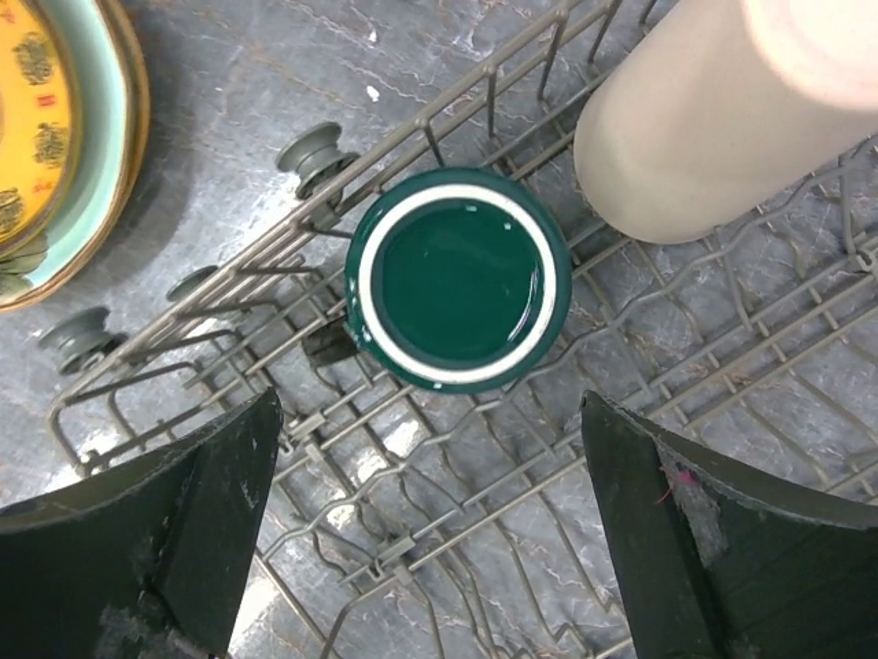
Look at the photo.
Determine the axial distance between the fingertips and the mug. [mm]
56
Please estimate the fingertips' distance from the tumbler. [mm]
114
